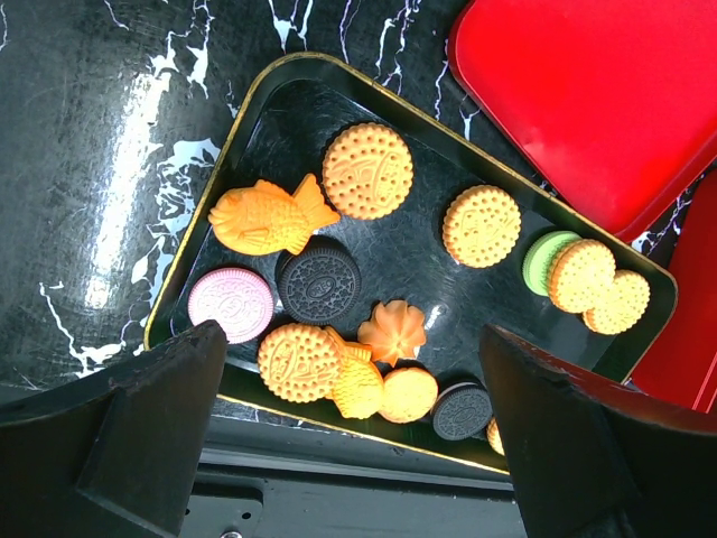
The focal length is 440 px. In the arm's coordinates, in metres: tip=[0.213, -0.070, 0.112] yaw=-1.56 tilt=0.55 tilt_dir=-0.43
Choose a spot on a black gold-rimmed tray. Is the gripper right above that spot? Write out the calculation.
Black gold-rimmed tray: pixel (307, 95)
Where the gripper would land: (312, 249)
Gap right in the picture ≈ 0.001 m
Gap up in the picture ≈ 0.075 m
Picture right, in the arm's axes = (cos(yaw), sin(yaw)) = (cos(-1.56), sin(-1.56)) = (0.011, -1.000)
Picture up, in the arm's axes = (-sin(yaw), cos(yaw)) = (1.000, 0.011)
Move = gap right × picture right + gap up × picture up = 0.001 × (0.011, -1.000) + 0.075 × (1.000, 0.011) = (0.075, 0.000) m
New position = tip + move = (0.213, -0.070) + (0.075, 0.000) = (0.288, -0.070) m
Length of the move = √(0.075² + 0.000²) = 0.075 m
Lined up (within 0.02 m)? 0.075 ≥ 0.02, so no
